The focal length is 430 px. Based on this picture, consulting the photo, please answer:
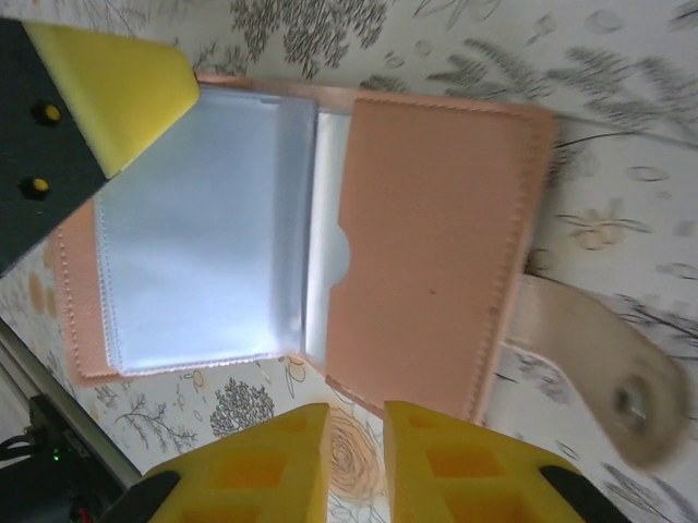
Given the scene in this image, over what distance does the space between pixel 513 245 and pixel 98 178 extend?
0.103m

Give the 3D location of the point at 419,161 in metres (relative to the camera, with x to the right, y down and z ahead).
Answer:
(0.019, -0.027, 0.118)

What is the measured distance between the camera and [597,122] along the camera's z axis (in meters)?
0.102

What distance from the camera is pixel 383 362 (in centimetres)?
13.8

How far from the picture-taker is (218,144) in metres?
0.129

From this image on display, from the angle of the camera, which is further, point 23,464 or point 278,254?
point 23,464

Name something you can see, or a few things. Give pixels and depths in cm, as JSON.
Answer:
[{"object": "salmon inner pocket", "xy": [431, 240], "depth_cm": 11.9}, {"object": "snap", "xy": [611, 376], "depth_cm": 10.6}]

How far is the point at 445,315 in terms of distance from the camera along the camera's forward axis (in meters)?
0.121

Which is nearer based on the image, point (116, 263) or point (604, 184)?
point (604, 184)

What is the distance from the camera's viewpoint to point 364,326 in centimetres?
14.0

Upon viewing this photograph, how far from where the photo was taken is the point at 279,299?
0.154 meters

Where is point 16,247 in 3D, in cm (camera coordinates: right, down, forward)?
(-7.8, -0.3, 9.8)

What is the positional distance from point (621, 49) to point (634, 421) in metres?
0.089

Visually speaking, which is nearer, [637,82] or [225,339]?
[637,82]

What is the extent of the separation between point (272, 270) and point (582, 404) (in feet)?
0.337

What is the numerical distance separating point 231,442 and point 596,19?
0.397ft

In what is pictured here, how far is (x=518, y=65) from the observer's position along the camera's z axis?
111 millimetres

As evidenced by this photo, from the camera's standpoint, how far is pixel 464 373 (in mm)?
121
